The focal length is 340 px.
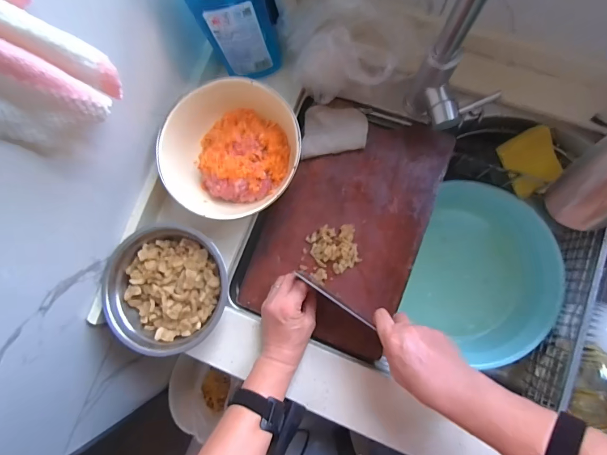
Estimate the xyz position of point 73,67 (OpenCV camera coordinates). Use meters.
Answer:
(-0.197, -0.137, 0.291)

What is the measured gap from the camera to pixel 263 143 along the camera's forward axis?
1.674 ft

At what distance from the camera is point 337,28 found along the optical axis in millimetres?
443

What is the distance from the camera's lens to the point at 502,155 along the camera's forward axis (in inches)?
21.49

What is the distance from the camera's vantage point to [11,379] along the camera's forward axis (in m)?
0.419

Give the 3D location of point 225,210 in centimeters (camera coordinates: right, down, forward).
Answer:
(-11.7, -2.6, 50.7)

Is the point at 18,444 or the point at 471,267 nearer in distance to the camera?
the point at 18,444

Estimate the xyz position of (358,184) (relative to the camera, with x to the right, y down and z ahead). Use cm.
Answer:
(8.8, -6.9, 53.7)

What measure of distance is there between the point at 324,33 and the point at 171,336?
1.548 feet

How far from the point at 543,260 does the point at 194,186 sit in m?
0.604

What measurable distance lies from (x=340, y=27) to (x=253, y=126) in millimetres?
187

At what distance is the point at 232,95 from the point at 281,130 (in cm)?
8.9

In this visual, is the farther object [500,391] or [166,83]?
[166,83]

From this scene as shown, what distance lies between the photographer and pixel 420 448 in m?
0.460

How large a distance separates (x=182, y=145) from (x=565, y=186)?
472 mm

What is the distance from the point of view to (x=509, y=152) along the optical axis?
538mm

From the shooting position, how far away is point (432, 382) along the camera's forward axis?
1.186 ft

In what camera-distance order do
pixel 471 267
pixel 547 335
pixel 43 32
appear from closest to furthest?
pixel 43 32, pixel 547 335, pixel 471 267

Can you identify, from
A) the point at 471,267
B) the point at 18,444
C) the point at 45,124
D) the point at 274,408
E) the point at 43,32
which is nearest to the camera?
the point at 43,32

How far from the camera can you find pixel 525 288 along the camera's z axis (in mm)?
602

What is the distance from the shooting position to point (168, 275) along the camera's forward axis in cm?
50.2

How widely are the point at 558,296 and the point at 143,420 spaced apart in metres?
1.647

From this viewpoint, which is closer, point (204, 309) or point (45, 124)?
point (45, 124)
